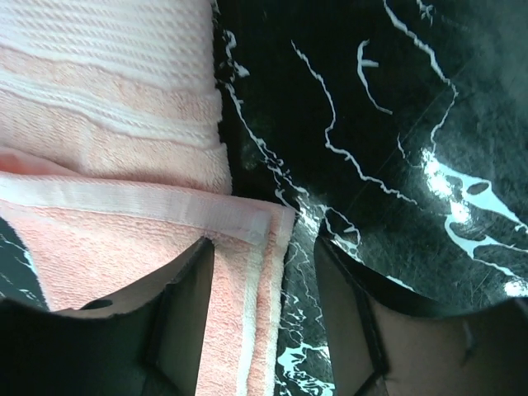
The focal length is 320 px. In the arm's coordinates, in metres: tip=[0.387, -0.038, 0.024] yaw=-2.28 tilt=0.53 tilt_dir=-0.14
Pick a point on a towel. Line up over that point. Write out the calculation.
Towel: at (116, 179)
Going straight down, the gripper lands at: (266, 238)
Gap right in the picture ≈ -0.072 m
Gap up in the picture ≈ 0.025 m
Picture right, in the arm's axes = (cos(yaw), sin(yaw)) = (cos(-2.28), sin(-2.28)) = (-0.651, -0.759)
Picture up, in the arm's axes = (-sin(yaw), cos(yaw)) = (0.759, -0.651)
Move = gap right · picture right + gap up · picture up = -0.072 · (-0.651, -0.759) + 0.025 · (0.759, -0.651) = (0.066, 0.038) m
Target = tip + move = (0.387, -0.038) + (0.066, 0.038) = (0.453, 0.000) m
Distance to move = √(0.066² + 0.038²) = 0.076 m
Lined up before the move (within 0.02 m)? 0.076 ≥ 0.02, so no
